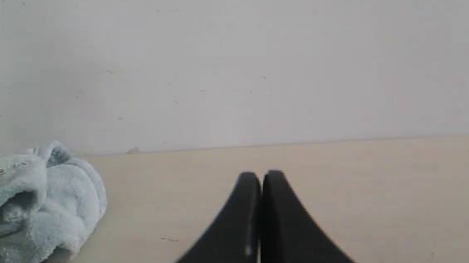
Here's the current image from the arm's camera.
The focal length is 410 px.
how much left or right till im lined up with the towel at 45,200
(a) right by 8.8 inches
(b) left by 8.8 inches
(b) left by 8.8 inches
Measured only along the gripper's pointing direction, how far away from the fingertips is the towel at 45,200?
(a) 10.3 inches
(b) 7.0 inches
(a) 10.3 inches
